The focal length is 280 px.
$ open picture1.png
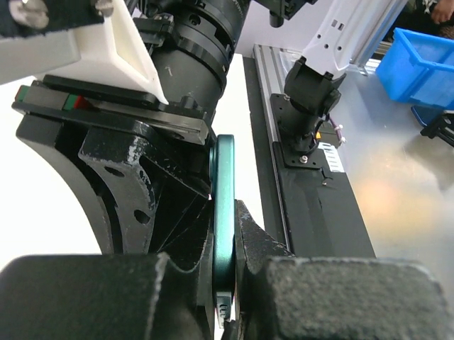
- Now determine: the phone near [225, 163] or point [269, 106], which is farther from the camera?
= point [269, 106]
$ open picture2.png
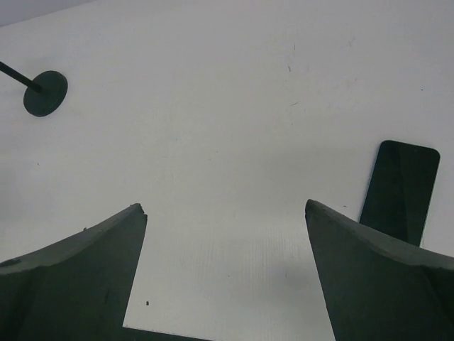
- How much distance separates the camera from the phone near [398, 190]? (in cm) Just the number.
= 34.5
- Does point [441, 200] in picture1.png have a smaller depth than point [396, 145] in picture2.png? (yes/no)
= no
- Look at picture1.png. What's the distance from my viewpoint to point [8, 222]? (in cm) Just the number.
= 34.3
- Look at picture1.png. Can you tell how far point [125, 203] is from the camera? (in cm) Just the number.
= 12.4
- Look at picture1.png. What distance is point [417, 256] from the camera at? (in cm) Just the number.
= 43.6
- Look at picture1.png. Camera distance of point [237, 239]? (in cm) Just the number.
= 9.4
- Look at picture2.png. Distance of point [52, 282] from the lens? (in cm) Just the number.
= 7.1
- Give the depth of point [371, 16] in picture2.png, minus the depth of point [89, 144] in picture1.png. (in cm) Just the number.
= 33.3
